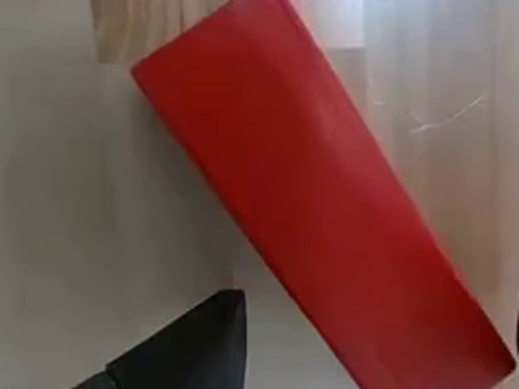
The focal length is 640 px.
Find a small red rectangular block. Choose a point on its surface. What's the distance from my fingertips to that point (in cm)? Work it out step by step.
Where the fingertips would meet: pixel (379, 318), depth ≈ 10.9 cm
Small red rectangular block: pixel (239, 83), depth ≈ 8.8 cm
Forward = object depth - fingertip depth = 8.8 - 10.9 = -2.1 cm
Right of the fingertips ≈ -2.1 cm
Down from the fingertips ≈ -3.6 cm
Distance = √(forward² + right² + down²) = √((-2.1)² + (-2.1)² + (-3.6)²) = 4.7 cm
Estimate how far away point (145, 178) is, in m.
0.106
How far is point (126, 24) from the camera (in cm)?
10.0
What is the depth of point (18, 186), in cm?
10.4
